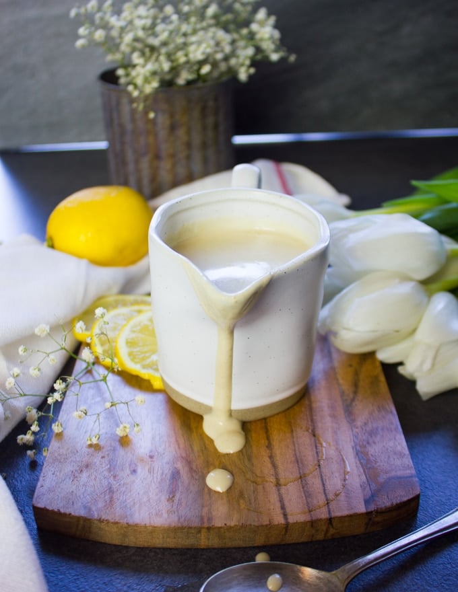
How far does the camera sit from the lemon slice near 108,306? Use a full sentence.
The image puts the lemon slice near 108,306 at a depth of 0.670 m.
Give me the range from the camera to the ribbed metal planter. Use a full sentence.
The camera sees the ribbed metal planter at a depth of 0.799 m.
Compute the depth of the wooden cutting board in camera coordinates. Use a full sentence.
The wooden cutting board sits 0.543 m from the camera.
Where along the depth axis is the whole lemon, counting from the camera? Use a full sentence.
Relative to the camera, the whole lemon sits at a depth of 0.703 m.
